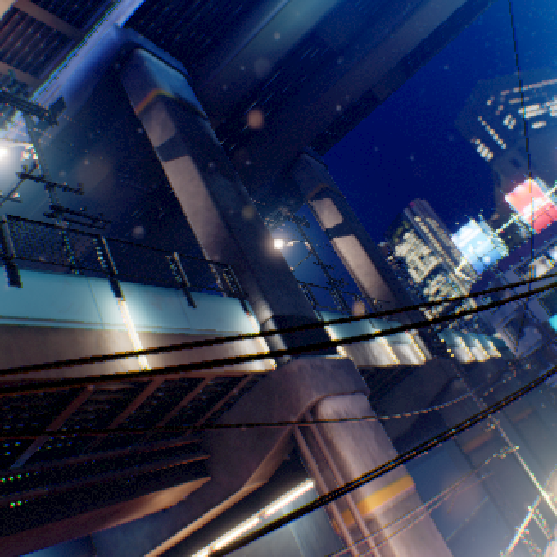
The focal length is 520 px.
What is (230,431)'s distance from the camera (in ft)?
53.8

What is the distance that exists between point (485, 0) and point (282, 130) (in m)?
15.8

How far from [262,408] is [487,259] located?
35.5m

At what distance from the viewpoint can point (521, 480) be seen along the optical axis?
25.4 meters

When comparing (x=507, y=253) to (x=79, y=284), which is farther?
(x=507, y=253)

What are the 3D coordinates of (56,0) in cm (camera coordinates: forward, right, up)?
(1928, -825, 1044)

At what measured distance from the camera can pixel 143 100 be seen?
70.4ft

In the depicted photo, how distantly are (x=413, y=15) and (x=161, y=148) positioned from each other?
53.9 ft

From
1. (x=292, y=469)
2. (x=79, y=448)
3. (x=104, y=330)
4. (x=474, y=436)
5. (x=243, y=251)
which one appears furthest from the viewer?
(x=474, y=436)

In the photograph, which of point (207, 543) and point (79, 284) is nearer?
point (79, 284)

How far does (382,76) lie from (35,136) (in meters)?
21.6

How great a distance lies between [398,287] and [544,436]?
16386mm

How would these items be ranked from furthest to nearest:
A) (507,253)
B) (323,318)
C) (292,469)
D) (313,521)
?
1. (507,253)
2. (313,521)
3. (323,318)
4. (292,469)

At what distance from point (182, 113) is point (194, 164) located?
3.31m

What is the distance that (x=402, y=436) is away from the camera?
2897 centimetres

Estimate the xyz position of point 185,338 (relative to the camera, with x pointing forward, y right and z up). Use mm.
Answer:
(13759, -2299, -1445)

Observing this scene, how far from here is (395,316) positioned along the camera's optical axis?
29.1m

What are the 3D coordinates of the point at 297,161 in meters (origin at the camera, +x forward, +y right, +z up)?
(33.91, 1.33, 7.83)

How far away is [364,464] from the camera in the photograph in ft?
49.4

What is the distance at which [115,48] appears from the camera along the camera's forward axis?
72.5 ft

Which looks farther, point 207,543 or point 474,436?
point 474,436

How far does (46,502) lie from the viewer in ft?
41.1

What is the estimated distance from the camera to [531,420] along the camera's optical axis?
3696 centimetres
